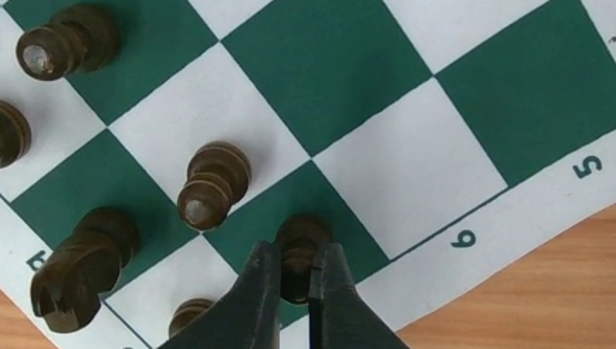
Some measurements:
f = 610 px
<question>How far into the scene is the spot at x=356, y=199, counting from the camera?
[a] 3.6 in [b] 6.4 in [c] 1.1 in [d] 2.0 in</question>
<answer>[b] 6.4 in</answer>
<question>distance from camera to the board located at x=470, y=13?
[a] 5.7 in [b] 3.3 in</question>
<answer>[a] 5.7 in</answer>
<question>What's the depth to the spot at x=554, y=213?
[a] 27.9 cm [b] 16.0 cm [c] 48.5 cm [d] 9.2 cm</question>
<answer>[b] 16.0 cm</answer>
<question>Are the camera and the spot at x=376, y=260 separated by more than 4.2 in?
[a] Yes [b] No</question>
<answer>[a] Yes</answer>
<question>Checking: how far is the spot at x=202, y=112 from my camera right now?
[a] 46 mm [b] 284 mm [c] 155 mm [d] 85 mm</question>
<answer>[c] 155 mm</answer>
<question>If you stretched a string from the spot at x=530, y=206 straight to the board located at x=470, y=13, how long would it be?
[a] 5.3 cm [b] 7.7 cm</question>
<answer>[a] 5.3 cm</answer>
